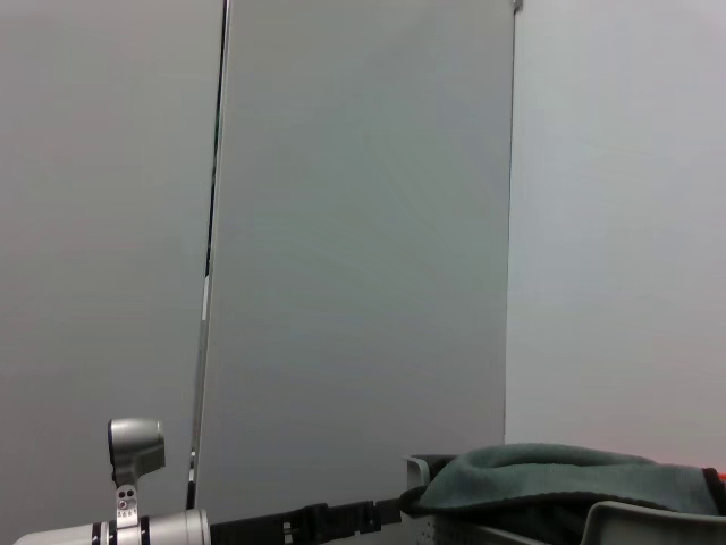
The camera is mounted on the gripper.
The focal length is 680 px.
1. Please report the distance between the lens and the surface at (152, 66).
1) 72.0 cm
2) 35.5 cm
1
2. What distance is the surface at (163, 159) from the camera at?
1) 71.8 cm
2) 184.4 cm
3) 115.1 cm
1
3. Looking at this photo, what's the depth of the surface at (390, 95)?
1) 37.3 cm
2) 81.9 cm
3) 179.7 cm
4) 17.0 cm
2
